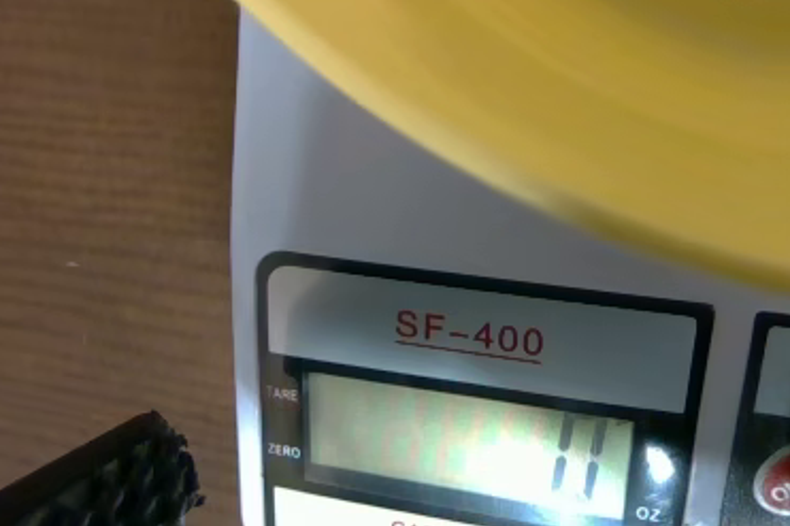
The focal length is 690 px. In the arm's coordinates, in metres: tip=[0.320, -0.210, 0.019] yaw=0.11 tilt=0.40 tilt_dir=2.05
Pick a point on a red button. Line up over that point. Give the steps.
Red button: at (780, 484)
Where the gripper would land: (501, 432)
Offset right in the image ≈ 0.041 m
Offset up in the image ≈ -0.005 m
Image right, in the arm's axes = (cos(yaw), sin(yaw)) = (cos(0.11), sin(0.11)) = (0.994, 0.110)
Image up, in the arm's axes = (-sin(yaw), cos(yaw)) = (-0.110, 0.994)
Move = offset right * image right + offset up * image up = 0.041 * (0.994, 0.110) + (-0.005) * (-0.110, 0.994) = (0.041, 0.000) m
Goal = tip + move = (0.320, -0.210) + (0.041, 0.000) = (0.361, -0.210) m
Length of the move = sqrt(0.041^2 + 0.000^2) = 0.041 m
Lined up before the move (within 0.02 m)? 0.041 >= 0.02, so no
